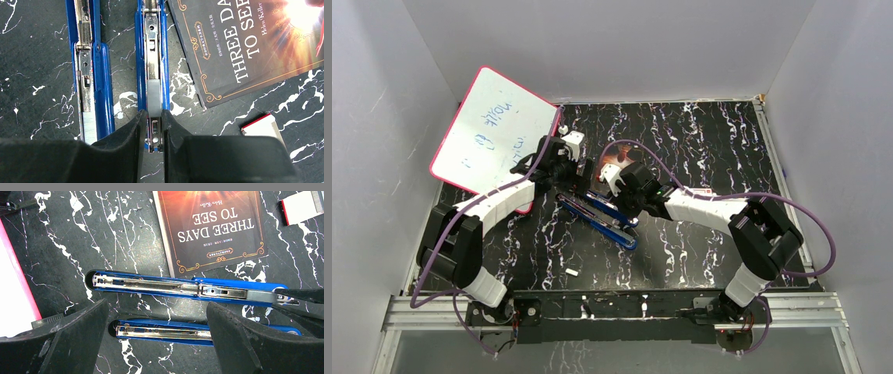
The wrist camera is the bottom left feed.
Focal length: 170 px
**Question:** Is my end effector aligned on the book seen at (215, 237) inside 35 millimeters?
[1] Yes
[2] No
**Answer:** 2

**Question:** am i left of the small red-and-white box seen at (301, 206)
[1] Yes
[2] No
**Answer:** 1

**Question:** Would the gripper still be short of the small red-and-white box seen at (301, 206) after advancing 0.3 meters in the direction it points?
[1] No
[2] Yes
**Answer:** 1

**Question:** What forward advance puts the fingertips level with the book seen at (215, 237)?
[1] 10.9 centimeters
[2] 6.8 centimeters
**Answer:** 1

